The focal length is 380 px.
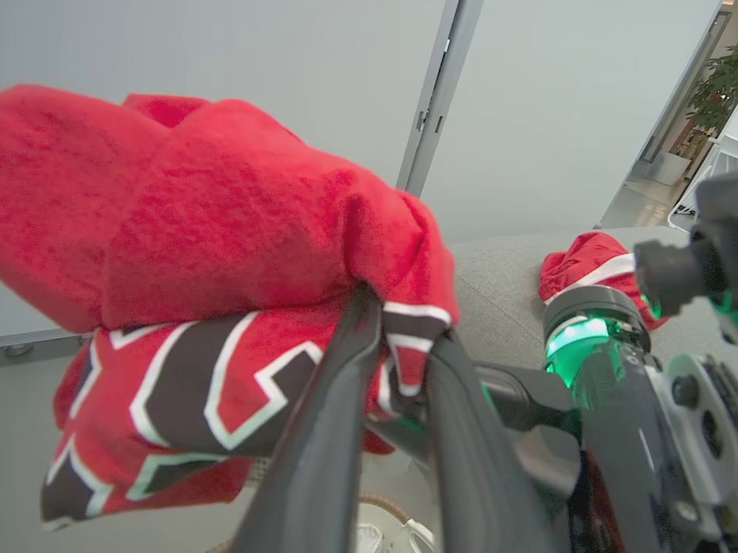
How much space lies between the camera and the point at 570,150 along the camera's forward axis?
3.332 ft

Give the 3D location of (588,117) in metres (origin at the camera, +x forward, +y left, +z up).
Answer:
(0.974, -0.590, 0.426)

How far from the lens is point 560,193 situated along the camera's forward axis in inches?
43.78

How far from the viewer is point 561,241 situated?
0.678m

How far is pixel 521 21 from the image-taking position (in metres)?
0.698

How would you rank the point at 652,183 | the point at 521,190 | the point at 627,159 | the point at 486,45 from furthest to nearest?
1. the point at 652,183
2. the point at 627,159
3. the point at 521,190
4. the point at 486,45

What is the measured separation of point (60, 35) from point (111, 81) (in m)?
0.064

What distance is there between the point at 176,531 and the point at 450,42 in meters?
0.852

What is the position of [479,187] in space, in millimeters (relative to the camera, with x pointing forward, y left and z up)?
(912, -271, 219)

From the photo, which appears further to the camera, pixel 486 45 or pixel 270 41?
pixel 486 45

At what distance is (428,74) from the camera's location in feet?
2.208

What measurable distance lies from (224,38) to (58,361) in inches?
22.29

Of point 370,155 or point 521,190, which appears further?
point 521,190

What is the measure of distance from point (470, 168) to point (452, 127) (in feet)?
0.414

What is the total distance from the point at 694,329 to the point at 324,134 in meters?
0.608

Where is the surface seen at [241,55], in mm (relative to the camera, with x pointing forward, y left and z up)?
(504, 173, 299)

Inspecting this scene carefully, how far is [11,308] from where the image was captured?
52.8 centimetres

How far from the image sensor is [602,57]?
867 mm

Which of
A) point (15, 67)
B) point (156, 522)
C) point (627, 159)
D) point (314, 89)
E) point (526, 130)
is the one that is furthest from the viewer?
point (627, 159)

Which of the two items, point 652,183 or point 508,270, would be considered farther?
point 652,183

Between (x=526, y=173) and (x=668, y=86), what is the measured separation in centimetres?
61.0

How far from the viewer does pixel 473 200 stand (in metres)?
0.928

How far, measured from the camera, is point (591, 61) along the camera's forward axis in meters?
0.855
